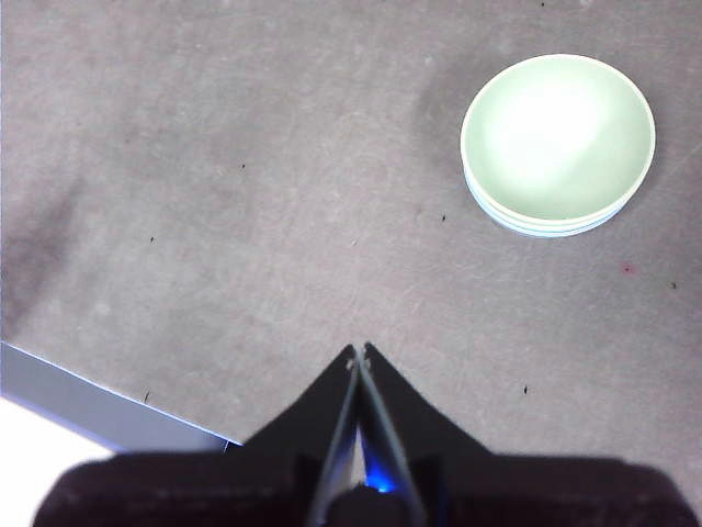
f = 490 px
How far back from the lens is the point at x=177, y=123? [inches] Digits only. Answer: 21.3
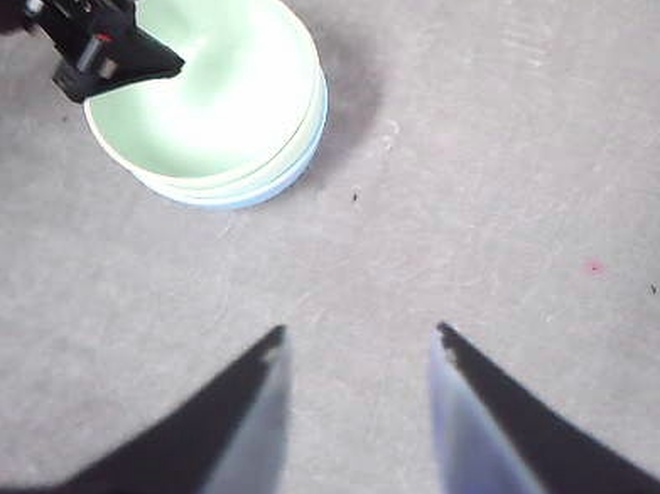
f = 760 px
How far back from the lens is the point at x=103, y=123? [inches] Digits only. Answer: 17.3
